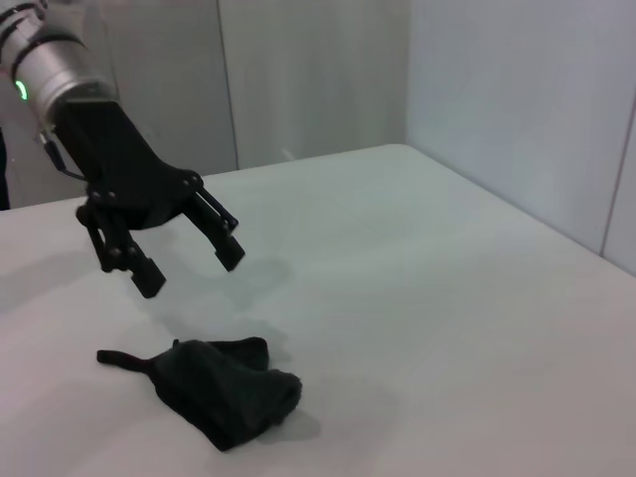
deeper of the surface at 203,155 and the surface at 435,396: The surface at 203,155
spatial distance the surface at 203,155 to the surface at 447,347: 1813 mm
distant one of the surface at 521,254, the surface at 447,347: The surface at 521,254
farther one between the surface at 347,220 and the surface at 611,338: The surface at 347,220
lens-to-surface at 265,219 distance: 682 mm
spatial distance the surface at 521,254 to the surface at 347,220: 189 mm
